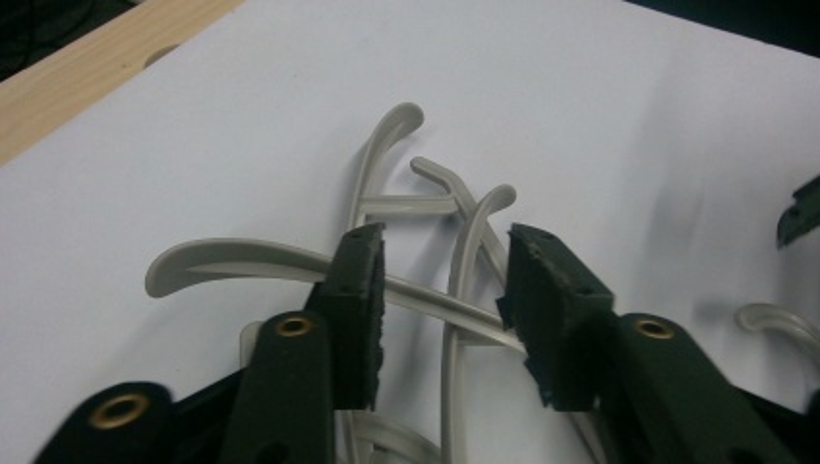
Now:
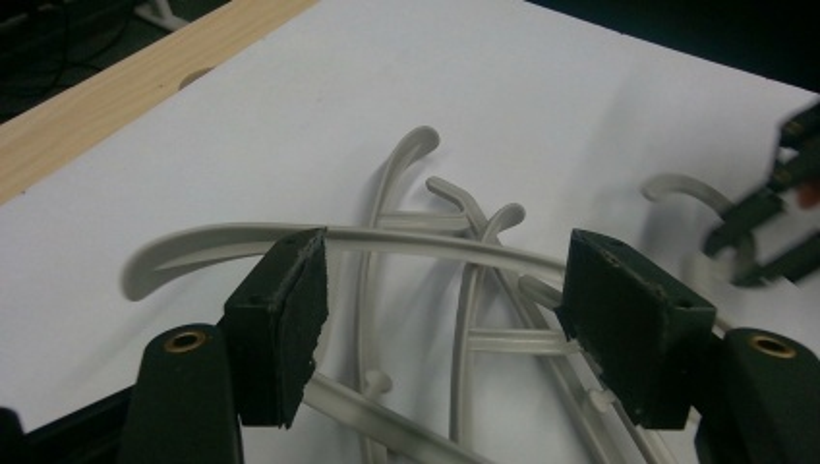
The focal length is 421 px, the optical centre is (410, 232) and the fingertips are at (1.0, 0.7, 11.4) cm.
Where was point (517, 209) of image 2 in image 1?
[508, 191]
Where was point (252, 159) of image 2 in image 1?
[224, 143]
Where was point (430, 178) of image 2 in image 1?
[415, 159]
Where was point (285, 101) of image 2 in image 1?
[258, 79]
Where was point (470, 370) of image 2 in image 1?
[460, 364]
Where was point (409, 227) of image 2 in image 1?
[393, 211]
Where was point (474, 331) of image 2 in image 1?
[465, 322]
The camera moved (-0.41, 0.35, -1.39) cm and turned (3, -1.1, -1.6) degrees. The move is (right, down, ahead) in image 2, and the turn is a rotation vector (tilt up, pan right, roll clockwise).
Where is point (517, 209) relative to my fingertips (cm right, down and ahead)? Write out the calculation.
In image 1: (508, 191)
Lens distortion: small
Without the rotation = (508, 191) rotated by (-3, 1.1, 1.6) degrees = (517, 216)
Shift in y = 216 - 209 = 7 px, too small to triangulate
Depth ≈ 22.8 cm
Right of the camera = (x - centre x) · depth / focal length = (517 - 410) · 22.8 / 421 = 5.8 cm
Down from the camera = (y - centre y) · depth / focal length = (209 - 232) · 22.8 / 421 = -1.2 cm
Offset = (right, down, depth) - fingertips = (5.8, -1.2, 22.8) - (1.0, 0.7, 11.4) = (4.8, -1.9, 11.4) cm
Would closing now pinch that exact spot? no
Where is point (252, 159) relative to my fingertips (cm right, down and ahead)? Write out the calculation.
In image 1: (224, 143)
Lens distortion: small, but the point shifts too little to triangulate reliably
Depth ≈ 27.1 cm
Right of the camera = (x - centre x) · depth / focal length = (252 - 410) · 27.1 / 421 = -10.2 cm
Down from the camera = (y - centre y) · depth / focal length = (159 - 232) · 27.1 / 421 = -4.7 cm
Offset = (right, down, depth) - fingertips = (-10.2, -4.7, 27.1) - (1.0, 0.7, 11.4) = (-11.2, -5.4, 15.7) cm
Would closing now pinch that exact spot? no
